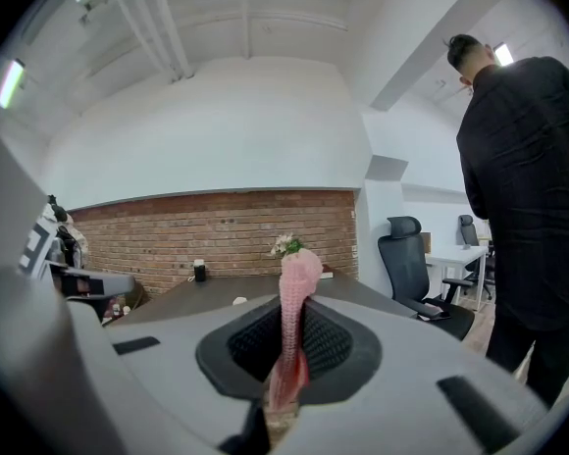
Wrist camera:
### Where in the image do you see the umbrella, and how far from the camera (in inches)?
I can't tell, because I don't see any umbrella.

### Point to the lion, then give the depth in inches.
I can't spot any lion.

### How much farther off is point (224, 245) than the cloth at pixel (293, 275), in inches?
around 41.2 inches

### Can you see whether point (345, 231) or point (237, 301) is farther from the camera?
point (345, 231)

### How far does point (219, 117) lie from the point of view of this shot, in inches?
around 40.6 inches

